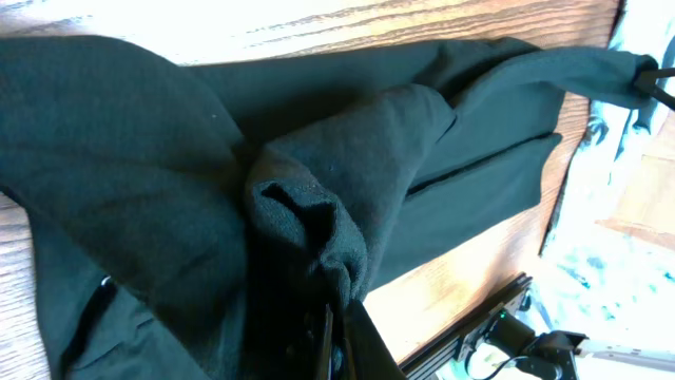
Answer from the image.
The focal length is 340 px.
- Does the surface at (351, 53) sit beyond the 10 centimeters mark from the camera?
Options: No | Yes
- Yes
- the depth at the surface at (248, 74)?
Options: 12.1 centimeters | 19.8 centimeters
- 19.8 centimeters
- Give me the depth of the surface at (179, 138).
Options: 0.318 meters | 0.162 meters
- 0.162 meters
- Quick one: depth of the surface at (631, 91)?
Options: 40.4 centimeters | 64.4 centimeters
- 40.4 centimeters
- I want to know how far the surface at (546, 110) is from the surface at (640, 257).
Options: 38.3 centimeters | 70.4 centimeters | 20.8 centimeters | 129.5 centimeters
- 70.4 centimeters
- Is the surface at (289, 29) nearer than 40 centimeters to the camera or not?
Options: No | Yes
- Yes
